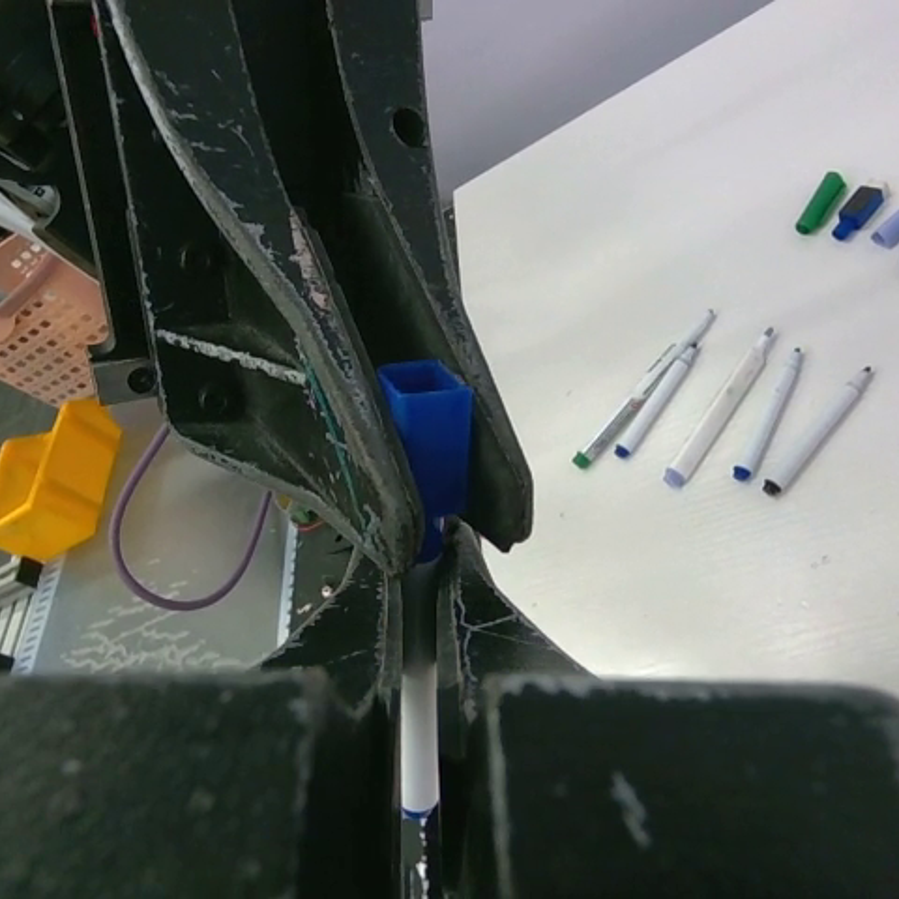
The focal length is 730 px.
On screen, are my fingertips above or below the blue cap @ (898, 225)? The fingertips appear below the blue cap @ (898, 225) in the frame.
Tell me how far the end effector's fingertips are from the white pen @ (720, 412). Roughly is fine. Distance is 32 centimeters.
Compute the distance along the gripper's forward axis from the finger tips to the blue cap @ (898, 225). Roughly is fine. 28 centimeters more.
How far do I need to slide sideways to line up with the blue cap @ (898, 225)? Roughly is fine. I'd say 27 centimeters to the right.
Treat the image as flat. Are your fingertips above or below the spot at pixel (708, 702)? In the image, the fingertips are above the spot at pixel (708, 702).
